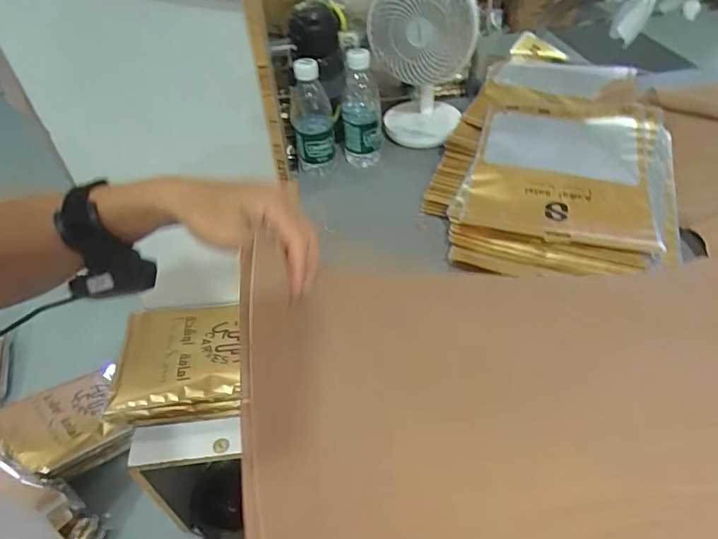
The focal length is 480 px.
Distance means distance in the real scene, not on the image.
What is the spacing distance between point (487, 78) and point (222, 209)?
31.64 inches

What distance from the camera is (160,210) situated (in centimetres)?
39.5

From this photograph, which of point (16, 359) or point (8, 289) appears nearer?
point (8, 289)

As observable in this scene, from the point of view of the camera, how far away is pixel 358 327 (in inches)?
17.12

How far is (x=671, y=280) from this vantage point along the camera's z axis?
516 mm

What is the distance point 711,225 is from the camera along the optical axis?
611 mm

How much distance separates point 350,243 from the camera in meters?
0.717

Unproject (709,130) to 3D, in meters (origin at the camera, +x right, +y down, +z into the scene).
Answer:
(0.556, -0.220, 0.765)

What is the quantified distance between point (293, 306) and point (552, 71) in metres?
0.806

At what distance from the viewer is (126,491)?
1.113 metres

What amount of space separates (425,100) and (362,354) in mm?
584

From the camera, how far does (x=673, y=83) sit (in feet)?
3.041

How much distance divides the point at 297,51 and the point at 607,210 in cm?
50.3

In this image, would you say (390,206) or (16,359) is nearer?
(390,206)

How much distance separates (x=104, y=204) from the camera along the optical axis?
1.318 feet

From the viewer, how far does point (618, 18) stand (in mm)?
965

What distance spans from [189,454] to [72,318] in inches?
36.35

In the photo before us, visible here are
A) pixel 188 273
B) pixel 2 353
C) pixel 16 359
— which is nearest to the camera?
pixel 188 273

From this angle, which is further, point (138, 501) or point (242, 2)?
point (138, 501)

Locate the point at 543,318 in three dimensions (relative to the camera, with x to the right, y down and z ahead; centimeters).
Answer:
(16.3, 4.3, 42.4)

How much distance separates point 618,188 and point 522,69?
0.390 meters

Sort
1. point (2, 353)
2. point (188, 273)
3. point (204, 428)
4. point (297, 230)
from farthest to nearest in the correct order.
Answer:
point (2, 353) → point (188, 273) → point (204, 428) → point (297, 230)

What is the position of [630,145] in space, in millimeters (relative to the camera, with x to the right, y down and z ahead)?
(416, -191, 740)
